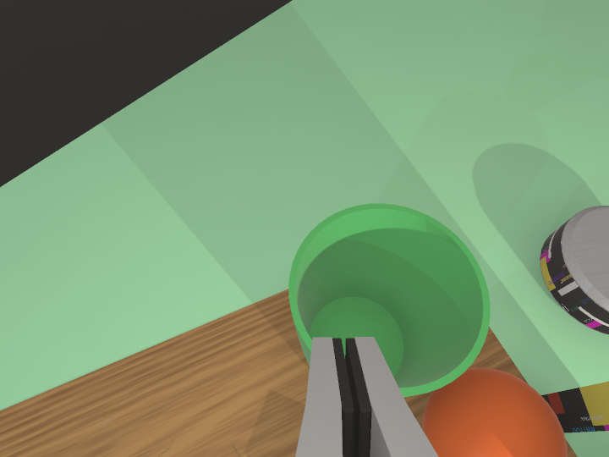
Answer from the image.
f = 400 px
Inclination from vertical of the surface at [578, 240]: 90°
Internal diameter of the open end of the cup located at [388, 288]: 0.08 m
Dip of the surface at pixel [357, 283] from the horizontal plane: 84°
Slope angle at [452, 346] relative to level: 86°
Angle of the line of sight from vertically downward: 29°
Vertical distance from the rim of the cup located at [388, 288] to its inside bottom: 0.10 m
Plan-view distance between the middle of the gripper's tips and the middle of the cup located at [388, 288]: 0.05 m
